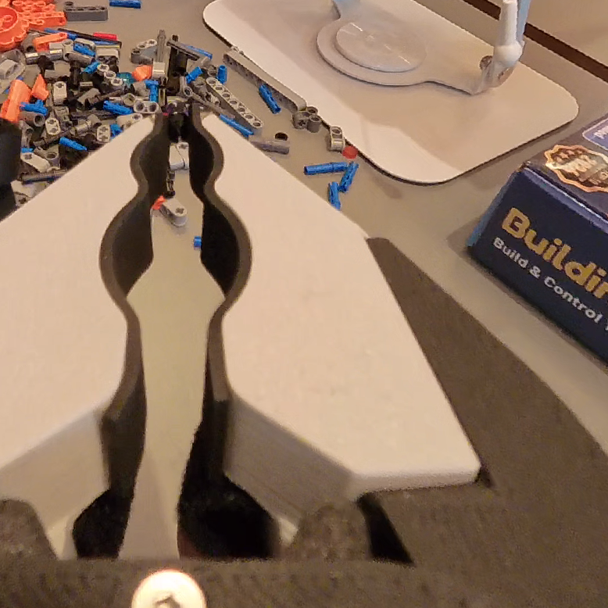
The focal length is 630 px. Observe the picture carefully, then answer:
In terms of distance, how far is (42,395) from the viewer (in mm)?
70

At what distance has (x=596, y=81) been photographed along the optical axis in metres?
0.460

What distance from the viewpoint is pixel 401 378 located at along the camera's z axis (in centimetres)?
8.0

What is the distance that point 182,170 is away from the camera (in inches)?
12.96

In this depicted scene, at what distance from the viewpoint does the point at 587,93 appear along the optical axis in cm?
44.9

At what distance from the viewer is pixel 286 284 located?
8.9 centimetres

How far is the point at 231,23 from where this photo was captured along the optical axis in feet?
1.391

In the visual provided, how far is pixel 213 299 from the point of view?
286 millimetres
